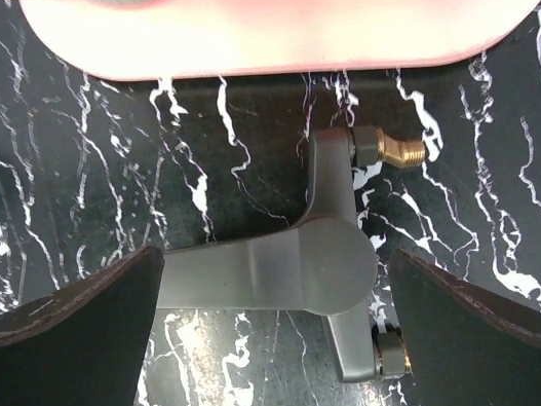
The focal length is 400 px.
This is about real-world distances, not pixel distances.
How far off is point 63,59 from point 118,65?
73 millimetres

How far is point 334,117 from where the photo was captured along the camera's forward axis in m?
0.303

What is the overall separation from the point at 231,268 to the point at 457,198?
0.181m

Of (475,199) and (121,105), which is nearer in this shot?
(475,199)

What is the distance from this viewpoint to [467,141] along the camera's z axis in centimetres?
29.0

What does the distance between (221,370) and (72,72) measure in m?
0.269

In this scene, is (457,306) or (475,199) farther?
(475,199)

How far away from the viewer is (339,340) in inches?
10.40

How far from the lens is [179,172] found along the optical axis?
317mm

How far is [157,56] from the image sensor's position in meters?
0.295

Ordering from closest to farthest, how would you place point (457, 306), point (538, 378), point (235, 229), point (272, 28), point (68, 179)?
1. point (538, 378)
2. point (457, 306)
3. point (272, 28)
4. point (235, 229)
5. point (68, 179)

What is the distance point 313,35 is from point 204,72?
8.3cm

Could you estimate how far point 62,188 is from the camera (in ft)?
1.083

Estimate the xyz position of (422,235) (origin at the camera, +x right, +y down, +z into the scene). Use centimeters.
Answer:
(11.1, 2.4, 29.0)

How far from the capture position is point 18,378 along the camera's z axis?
71mm

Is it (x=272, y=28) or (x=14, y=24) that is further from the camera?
(x=14, y=24)

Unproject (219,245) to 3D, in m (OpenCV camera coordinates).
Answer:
(-0.026, 0.021, 0.203)

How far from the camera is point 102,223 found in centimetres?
32.4

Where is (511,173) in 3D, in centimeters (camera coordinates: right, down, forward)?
(17.4, -2.1, 28.4)

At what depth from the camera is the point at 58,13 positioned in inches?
12.03

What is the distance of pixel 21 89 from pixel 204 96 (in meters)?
0.161

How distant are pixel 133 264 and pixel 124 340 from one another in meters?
0.023

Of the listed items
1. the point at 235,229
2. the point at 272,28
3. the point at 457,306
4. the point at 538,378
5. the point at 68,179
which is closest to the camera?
the point at 538,378
